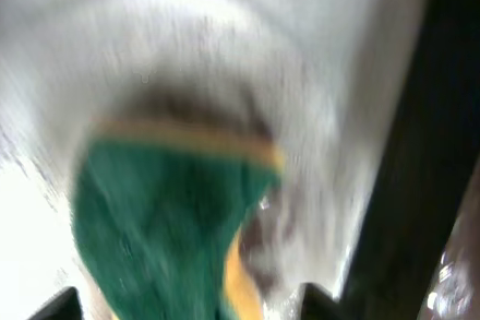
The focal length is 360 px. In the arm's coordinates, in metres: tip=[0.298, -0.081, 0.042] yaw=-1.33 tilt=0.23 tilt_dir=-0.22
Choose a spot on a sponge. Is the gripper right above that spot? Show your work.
Sponge: at (175, 178)
Spot straight below the gripper: (179, 231)
Offset right in the image ≈ -0.003 m
Offset up in the image ≈ 0.030 m
Image right, in the arm's axes = (cos(yaw), sin(yaw)) = (cos(-1.33), sin(-1.33)) = (0.238, -0.971)
Image up, in the arm's axes = (-sin(yaw), cos(yaw)) = (0.971, 0.238)
Move = offset right · image right + offset up · image up = -0.003 · (0.238, -0.971) + 0.030 · (0.971, 0.238) = (0.028, 0.010) m
Goal = tip + move = (0.298, -0.081) + (0.028, 0.010) = (0.326, -0.071) m
Length of the move = √(0.028² + 0.010²) = 0.030 m
Lined up (within 0.02 m)? 0.030 ≥ 0.02, so no
